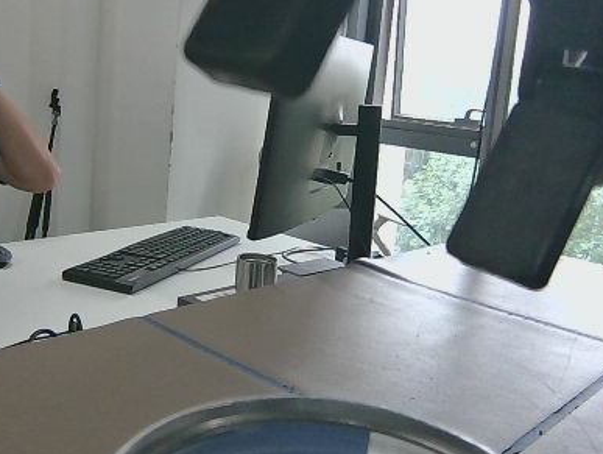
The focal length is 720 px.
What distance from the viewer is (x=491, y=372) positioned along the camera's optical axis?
0.75 meters

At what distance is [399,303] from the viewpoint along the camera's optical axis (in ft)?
3.10

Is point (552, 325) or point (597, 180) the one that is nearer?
point (597, 180)

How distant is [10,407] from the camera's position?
0.56m

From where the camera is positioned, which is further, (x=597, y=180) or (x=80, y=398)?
(x=80, y=398)

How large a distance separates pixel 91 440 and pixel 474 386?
36.6 cm

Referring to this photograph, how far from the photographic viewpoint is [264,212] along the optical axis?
3.450 feet

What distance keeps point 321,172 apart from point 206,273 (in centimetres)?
28.6

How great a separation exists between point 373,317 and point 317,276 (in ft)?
0.55

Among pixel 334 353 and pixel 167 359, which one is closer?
pixel 167 359

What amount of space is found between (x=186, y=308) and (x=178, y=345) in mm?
114

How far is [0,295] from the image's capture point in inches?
43.24

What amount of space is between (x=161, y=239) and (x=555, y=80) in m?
1.31

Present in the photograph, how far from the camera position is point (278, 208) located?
1.09 metres

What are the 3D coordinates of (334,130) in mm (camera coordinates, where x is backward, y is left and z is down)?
(-1251, -56, -167)

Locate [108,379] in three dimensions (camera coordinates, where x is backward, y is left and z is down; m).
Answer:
(-0.634, 0.170, 0.134)

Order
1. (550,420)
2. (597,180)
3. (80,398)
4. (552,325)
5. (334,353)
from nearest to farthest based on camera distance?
(597,180) → (80,398) → (550,420) → (334,353) → (552,325)

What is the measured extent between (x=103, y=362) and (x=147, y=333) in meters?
0.09

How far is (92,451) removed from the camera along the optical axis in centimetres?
52.0

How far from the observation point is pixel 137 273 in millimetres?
1227

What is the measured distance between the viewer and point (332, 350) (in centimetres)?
76.3

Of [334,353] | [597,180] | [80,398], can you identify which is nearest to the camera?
[597,180]

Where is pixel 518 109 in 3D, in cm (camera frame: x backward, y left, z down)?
(-21.8, -6.4, -3.5)
